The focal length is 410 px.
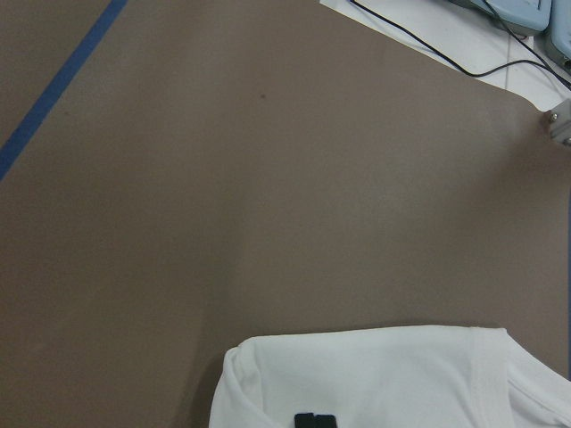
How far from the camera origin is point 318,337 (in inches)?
9.76

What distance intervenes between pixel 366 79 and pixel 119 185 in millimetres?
209

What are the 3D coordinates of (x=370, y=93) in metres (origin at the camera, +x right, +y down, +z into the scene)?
(0.068, -0.099, 0.333)

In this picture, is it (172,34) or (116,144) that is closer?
(116,144)

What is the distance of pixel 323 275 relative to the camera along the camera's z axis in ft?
0.867

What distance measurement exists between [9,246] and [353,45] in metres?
0.288

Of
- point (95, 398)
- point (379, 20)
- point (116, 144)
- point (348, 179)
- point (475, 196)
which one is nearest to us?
point (95, 398)

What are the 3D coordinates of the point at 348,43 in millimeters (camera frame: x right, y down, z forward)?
(52, -144, 346)

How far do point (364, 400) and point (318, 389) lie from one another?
2.9 cm

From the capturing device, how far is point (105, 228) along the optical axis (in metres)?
0.237

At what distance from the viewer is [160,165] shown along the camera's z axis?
26.0 centimetres

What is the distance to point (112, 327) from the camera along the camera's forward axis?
220 millimetres

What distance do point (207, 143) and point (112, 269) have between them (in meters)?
0.100

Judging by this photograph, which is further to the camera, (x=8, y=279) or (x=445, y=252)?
(x=445, y=252)

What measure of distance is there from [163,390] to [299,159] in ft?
0.550

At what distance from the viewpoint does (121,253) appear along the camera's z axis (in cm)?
23.5

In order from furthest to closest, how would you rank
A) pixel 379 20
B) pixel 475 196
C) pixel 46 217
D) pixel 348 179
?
pixel 379 20, pixel 475 196, pixel 348 179, pixel 46 217

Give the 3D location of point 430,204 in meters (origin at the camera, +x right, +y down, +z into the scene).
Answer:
(0.108, -0.009, 0.309)

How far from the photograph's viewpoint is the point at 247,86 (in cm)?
30.1

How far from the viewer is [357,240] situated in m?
0.281

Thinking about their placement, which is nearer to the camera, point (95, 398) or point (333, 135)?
point (95, 398)

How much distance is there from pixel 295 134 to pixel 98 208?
14.0 centimetres

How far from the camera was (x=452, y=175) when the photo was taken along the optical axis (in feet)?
1.069
